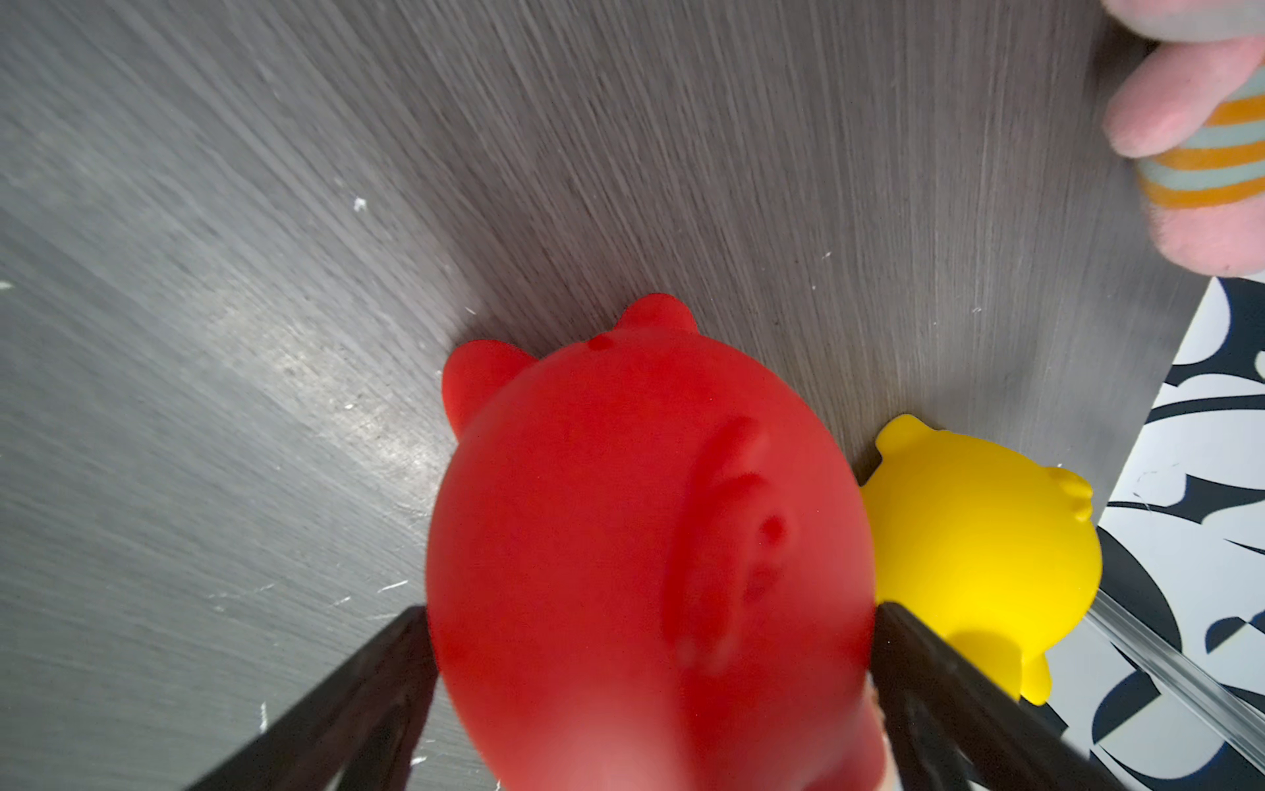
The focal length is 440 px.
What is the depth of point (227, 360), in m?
0.12
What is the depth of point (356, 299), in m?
0.12
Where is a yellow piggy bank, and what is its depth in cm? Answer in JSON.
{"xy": [985, 539], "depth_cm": 19.4}
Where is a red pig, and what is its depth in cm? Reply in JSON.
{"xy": [652, 556], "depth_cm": 7.1}
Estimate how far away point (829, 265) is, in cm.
17.4
